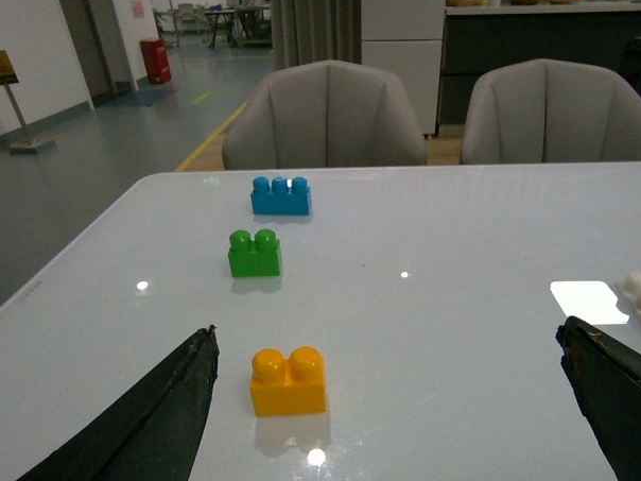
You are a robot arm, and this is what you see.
Prompt: After going 20 centimeters forward, am I still short of the block @ [287, 382]? Yes or no?
Response: No.

Prompt: Test item: indicate whether the block @ [287, 382] is located left or right of the gripper. Answer in a sentence.
Response: In the photo, the block @ [287, 382] is found to the left of the gripper.

